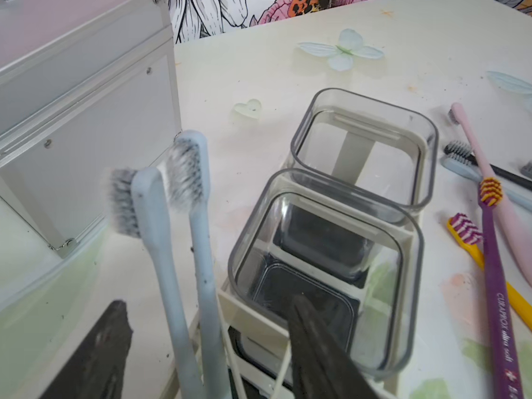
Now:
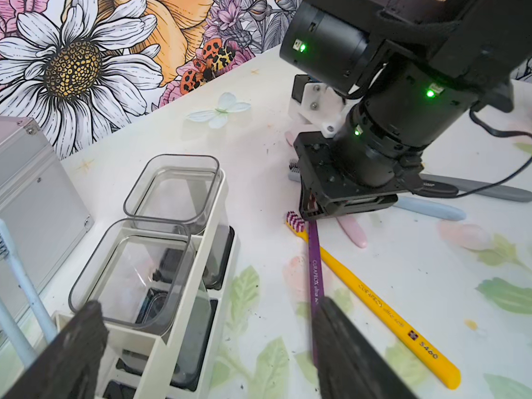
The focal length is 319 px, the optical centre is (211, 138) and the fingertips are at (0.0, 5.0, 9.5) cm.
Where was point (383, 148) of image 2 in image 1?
out of view
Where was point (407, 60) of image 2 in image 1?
out of view
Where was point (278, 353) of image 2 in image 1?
out of view
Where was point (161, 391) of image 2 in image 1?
out of view
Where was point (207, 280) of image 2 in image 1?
[350, 272]
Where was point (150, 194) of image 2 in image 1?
[307, 137]
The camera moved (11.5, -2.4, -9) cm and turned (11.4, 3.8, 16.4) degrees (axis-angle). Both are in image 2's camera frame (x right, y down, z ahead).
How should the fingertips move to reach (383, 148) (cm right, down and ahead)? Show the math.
Match in image 1: out of view, so can't triangulate
Depth by eye ≈ 23.7 cm
Right of the camera = (x - centre x) · depth / focal length = (383 - 211) · 23.7 / 319 = 12.8 cm
Down from the camera = (y - centre y) · depth / focal length = (148 - 138) · 23.7 / 319 = 0.7 cm
From the fingertips = (right, down, depth) - fingertips = (12.8, 0.7, 23.7) - (0.0, 5.0, 9.5) = (12.8, -4.3, 14.2) cm
Would the fingertips close on that exact spot? no
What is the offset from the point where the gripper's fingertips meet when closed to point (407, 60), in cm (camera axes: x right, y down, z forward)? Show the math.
Match in image 1: out of view, so can't triangulate
Depth by eye ≈ 20.5 cm
Right of the camera ≈ 12.7 cm
Down from the camera ≈ -4.7 cm
From the fingertips = (right, down, depth) - fingertips = (12.7, -4.7, 20.5) - (0.0, 5.0, 9.5) = (12.7, -9.7, 11.0) cm
Would the fingertips close on that exact spot? no
